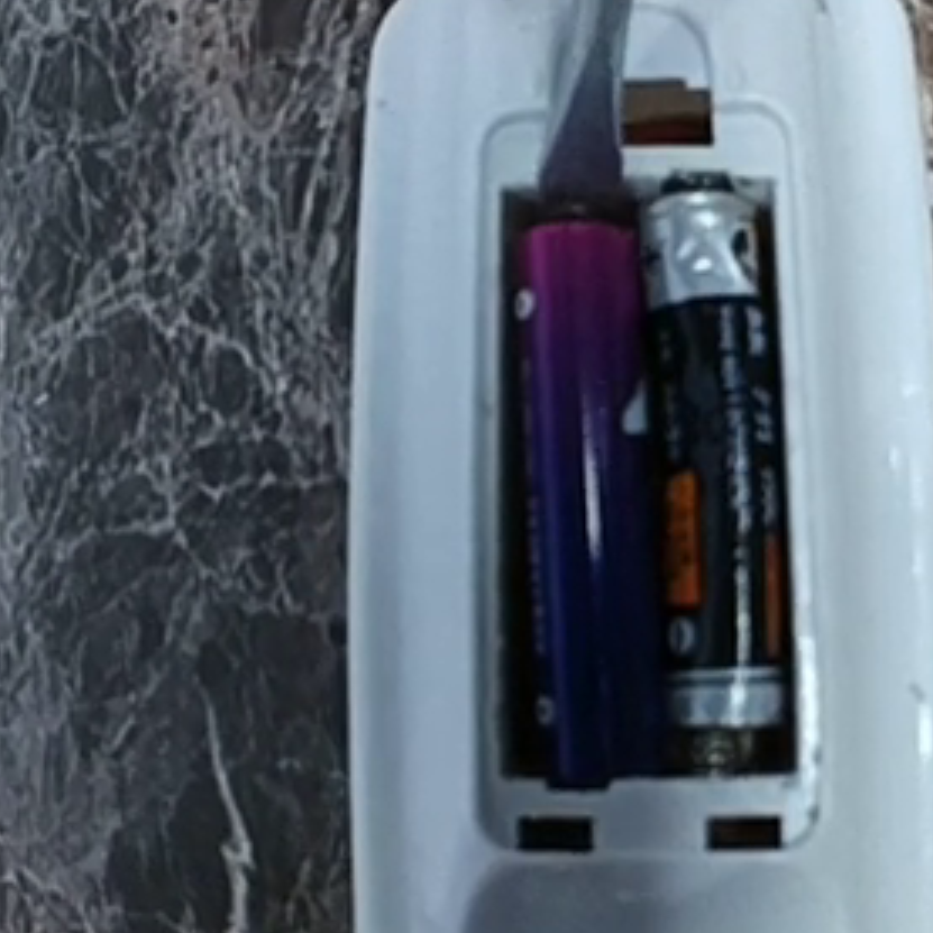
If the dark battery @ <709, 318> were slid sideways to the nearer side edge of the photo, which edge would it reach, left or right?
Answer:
Right
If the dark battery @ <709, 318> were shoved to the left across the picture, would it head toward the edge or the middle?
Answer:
The middle
